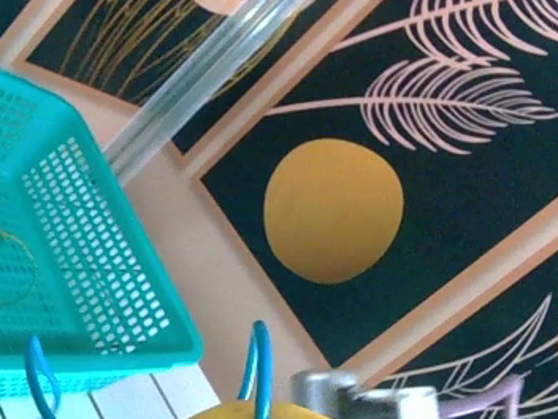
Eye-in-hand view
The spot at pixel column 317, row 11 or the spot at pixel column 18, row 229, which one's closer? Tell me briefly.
Going with the spot at pixel column 18, row 229.

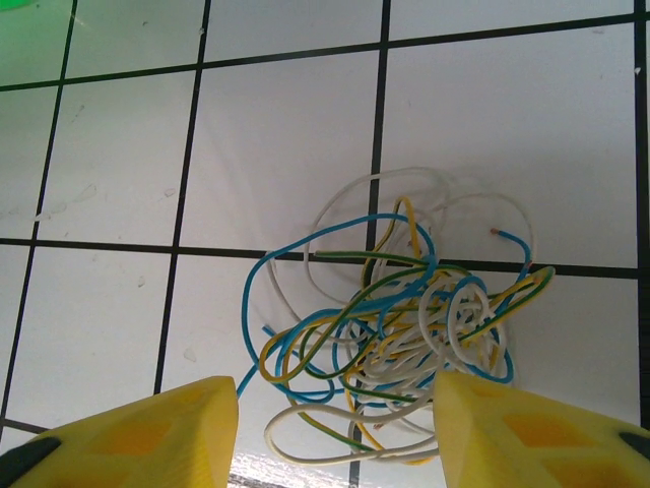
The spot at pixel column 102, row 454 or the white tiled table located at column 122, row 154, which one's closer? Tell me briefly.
Going with the spot at pixel column 102, row 454.

